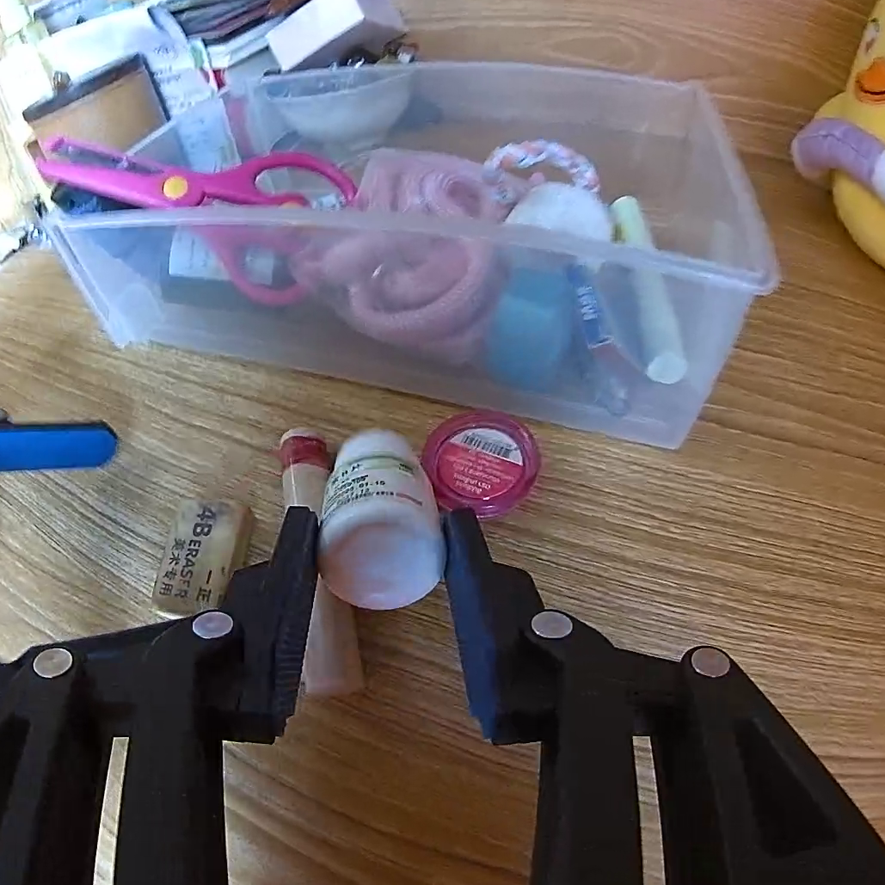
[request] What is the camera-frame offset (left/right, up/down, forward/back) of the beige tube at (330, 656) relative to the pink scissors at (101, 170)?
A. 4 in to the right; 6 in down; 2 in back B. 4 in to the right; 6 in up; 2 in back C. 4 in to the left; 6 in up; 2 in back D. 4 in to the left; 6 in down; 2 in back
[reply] A
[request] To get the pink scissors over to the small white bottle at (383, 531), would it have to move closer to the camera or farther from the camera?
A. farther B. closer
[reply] B
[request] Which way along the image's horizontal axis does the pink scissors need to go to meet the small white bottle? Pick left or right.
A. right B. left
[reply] A
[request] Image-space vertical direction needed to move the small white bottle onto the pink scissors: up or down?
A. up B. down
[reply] A
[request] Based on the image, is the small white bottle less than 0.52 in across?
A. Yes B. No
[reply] B
